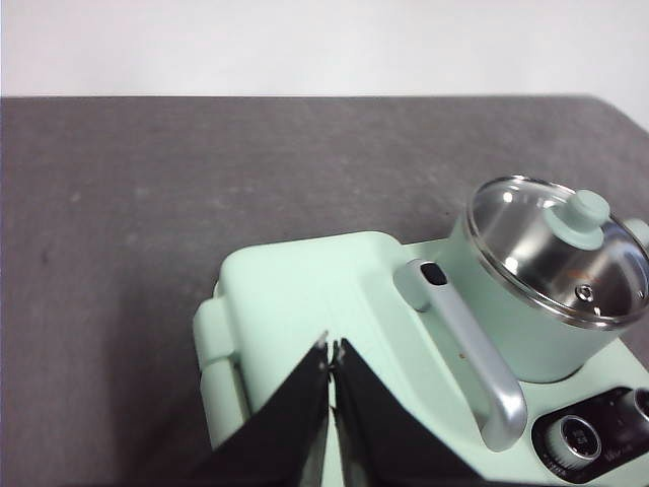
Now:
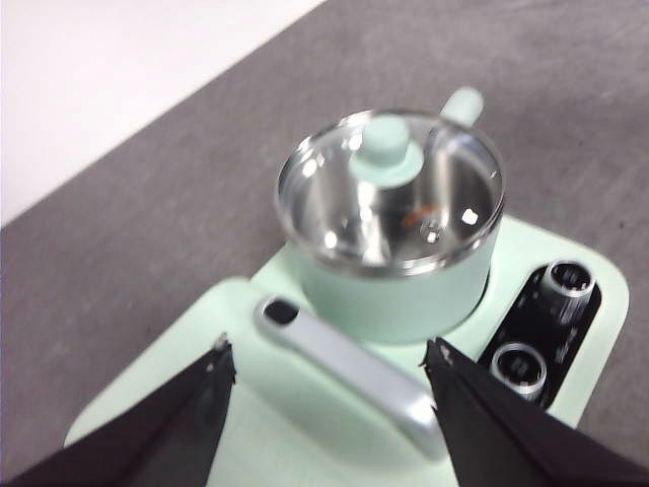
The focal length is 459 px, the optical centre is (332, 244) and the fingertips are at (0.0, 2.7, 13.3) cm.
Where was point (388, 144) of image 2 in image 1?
[592, 212]
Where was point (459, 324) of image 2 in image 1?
[540, 382]
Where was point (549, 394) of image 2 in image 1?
[587, 474]
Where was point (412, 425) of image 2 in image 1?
[496, 408]
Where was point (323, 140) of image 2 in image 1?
[529, 186]
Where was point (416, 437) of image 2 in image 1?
[490, 422]
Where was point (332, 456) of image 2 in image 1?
[412, 389]
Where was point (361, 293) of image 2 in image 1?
[498, 298]
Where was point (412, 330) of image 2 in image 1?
[511, 357]
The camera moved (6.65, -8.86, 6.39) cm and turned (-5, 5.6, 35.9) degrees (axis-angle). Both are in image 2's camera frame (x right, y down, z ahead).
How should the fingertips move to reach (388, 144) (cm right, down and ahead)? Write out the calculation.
Match in image 1: (592, 212)
Lens distortion: small
Corrected for the turn = (592, 212) rotated by (5, -5.6, -35.9) degrees = (466, 45)
Shift in y = 45 - 144 = -99 px
Pixels from centre = 45 - 244 = -199 px
Depth = (focal length * move down - pixels from centre * move ahead) / shift = (459 * (-8.86) - (-199) * 6.39) / (-99) = (-4066.74 - (-1271.61)) / (-99) = -2795.13 / (-99) = 28.2 cm
Right of the camera = (x - centre x) * depth / focal length = (388 - 332) * 28.2 / 459 = 3.4 cm
Down from the camera = (y - centre y) * depth / focal length = (144 - 244) * 28.2 / 459 = -6.1 cm
From the fingertips = (right, down, depth) - fingertips = (3.4, -6.1, 28.2) - (0.0, 2.7, 13.3) = (3.4, -8.8, 14.9) cm
Between the fingers? no
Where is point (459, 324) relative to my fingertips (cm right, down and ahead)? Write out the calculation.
Match in image 1: (540, 382)
Lens distortion: small
Corrected for the turn = (540, 382) rotated by (5, -5.6, -35.9) degrees = (516, 211)
Shift in y = 211 - 324 = -113 px
Pixels from centre = 211 - 244 = -33 px
Depth = (focal length * move down - pixels from centre * move ahead) / shift = (459 * (-8.86) - (-33) * 6.39) / (-113) = (-4066.74 - (-210.87)) / (-113) = -3855.87 / (-113) = 34.1 cm
Right of the camera = (x - centre x) * depth / focal length = (459 - 332) * 34.1 / 459 = 9.4 cm
Down from the camera = (y - centre y) * depth / focal length = (324 - 244) * 34.1 / 459 = 5.9 cm
From the fingertips = (right, down, depth) - fingertips = (9.4, 5.9, 34.1) - (0.0, 2.7, 13.3) = (9.4, 3.2, 20.8) cm
Between the fingers? no
